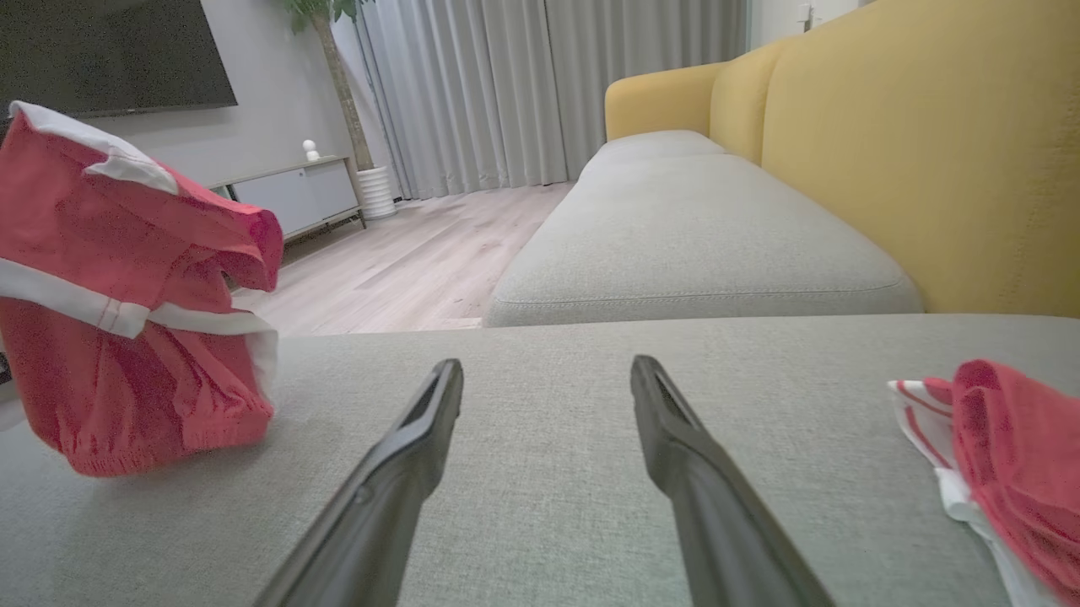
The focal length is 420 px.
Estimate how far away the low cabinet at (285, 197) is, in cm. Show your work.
Actual size ≈ 36.5 cm
Endpoints: (279, 169), (295, 236)
Apparent size = √((295 − 279)² + (236 − 169)²) = 69 px
Distance from the camera = focal length × actual size ÷ apparent size = 420 × 36.5 ÷ 69 = 222.2 cm
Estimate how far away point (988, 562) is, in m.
0.150
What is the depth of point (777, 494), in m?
0.190
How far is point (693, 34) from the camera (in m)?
2.890
